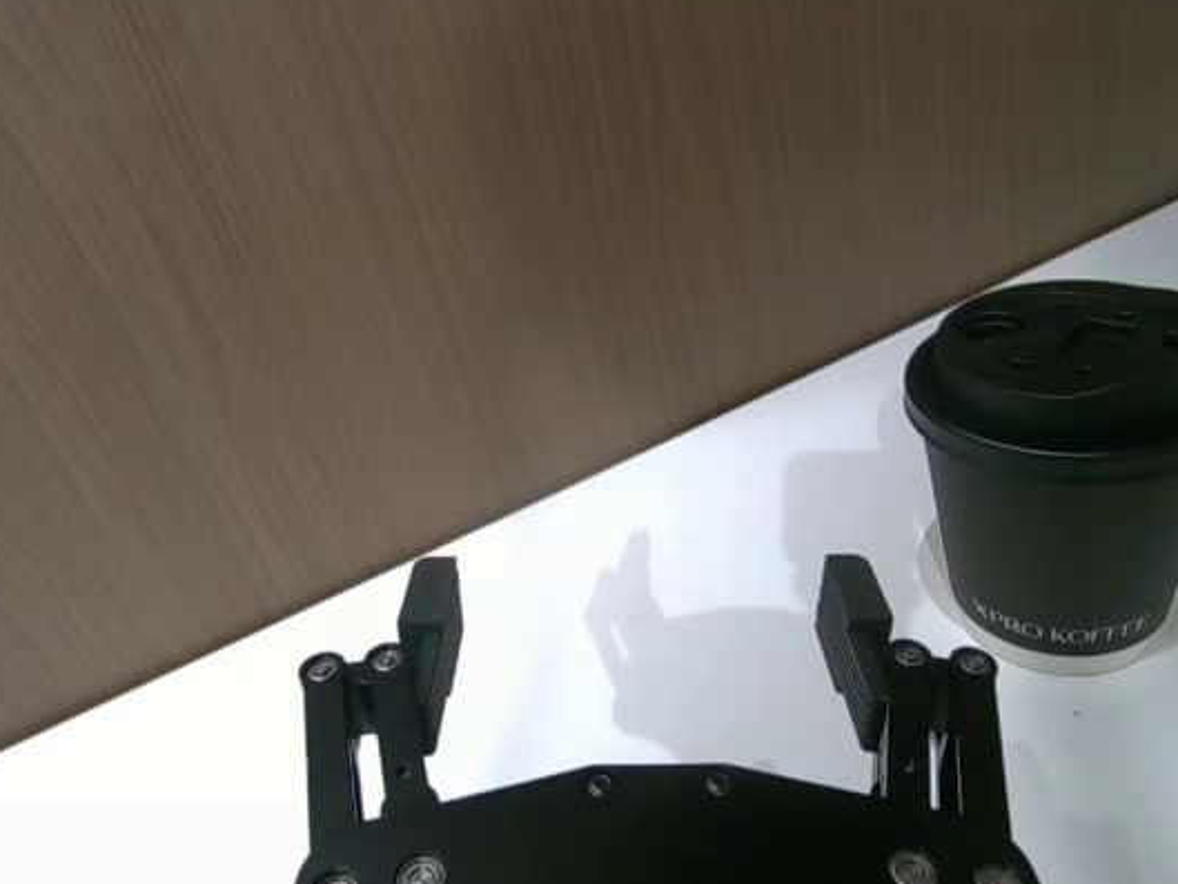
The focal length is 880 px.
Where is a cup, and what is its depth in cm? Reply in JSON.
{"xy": [1072, 504], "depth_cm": 22.7}
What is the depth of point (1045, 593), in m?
0.25
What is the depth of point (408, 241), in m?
0.35
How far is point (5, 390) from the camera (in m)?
0.30
